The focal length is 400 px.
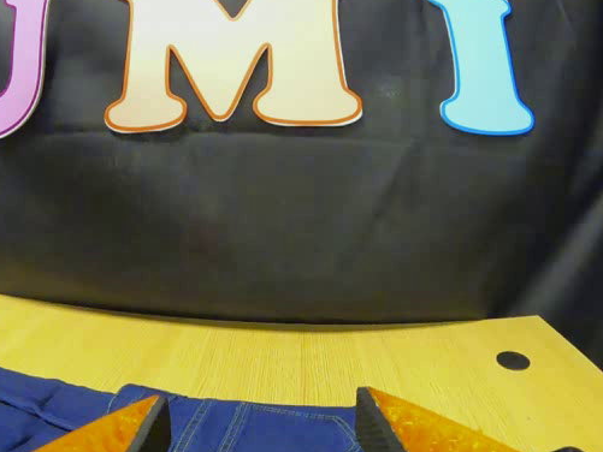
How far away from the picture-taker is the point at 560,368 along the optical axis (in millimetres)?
466

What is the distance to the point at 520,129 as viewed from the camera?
0.554m

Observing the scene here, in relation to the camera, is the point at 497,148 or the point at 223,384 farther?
the point at 497,148

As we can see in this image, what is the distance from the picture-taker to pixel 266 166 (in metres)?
0.546

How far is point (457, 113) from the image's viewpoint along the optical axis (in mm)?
546

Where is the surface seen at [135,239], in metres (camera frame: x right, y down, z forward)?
(-0.262, 0.024, 0.570)

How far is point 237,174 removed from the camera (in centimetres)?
54.6

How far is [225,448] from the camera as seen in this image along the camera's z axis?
28.4 centimetres

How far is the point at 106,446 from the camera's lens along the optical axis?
0.089 metres

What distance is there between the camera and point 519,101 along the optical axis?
0.545 m

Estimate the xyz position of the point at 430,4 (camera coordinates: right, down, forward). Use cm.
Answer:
(22.7, -41.8, 51.9)

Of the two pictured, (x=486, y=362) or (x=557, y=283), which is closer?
(x=486, y=362)

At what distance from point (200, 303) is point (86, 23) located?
57.2 cm

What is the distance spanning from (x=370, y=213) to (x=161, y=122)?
344 millimetres

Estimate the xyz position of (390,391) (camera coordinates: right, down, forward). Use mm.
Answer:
(122, 244, 455)

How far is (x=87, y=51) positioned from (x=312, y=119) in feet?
1.241

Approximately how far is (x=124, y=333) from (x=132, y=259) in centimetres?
14.2

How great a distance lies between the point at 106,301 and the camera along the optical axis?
614 millimetres

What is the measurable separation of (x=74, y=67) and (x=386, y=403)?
63.4 centimetres

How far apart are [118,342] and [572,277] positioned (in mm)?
869
